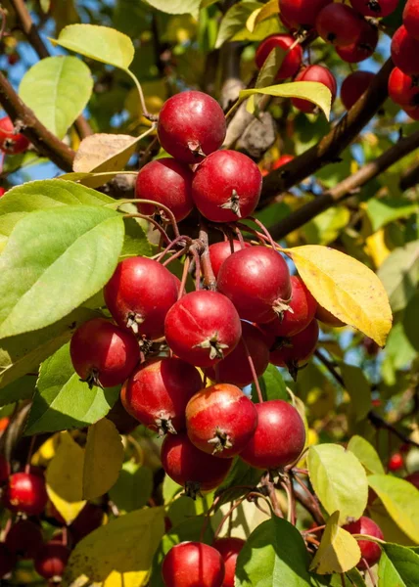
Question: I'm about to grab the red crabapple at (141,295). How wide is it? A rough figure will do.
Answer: 26 mm

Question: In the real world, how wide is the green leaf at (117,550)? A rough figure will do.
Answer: 29 mm

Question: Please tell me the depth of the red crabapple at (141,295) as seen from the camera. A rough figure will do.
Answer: 316 mm

